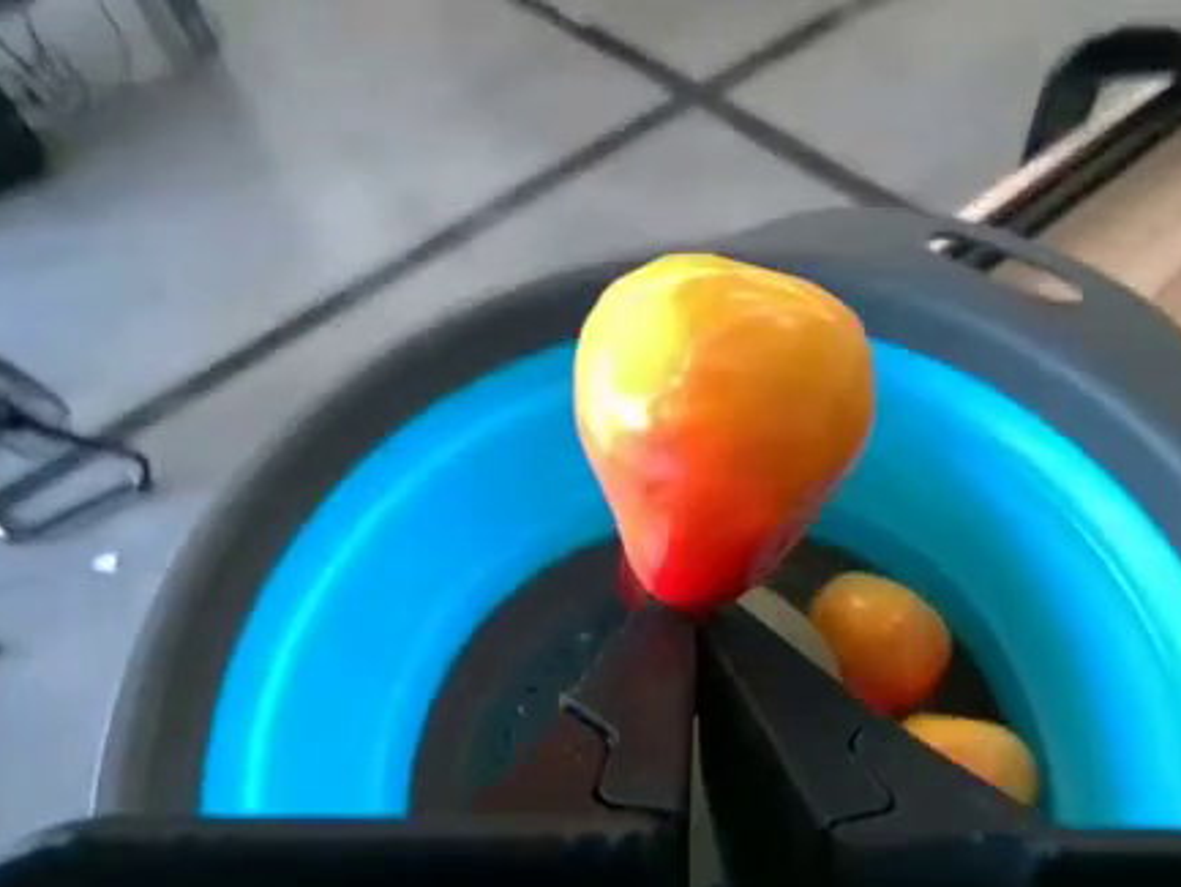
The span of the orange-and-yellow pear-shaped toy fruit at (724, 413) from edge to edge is 1.2 inches.
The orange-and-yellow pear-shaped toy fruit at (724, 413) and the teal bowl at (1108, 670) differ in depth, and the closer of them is the orange-and-yellow pear-shaped toy fruit.
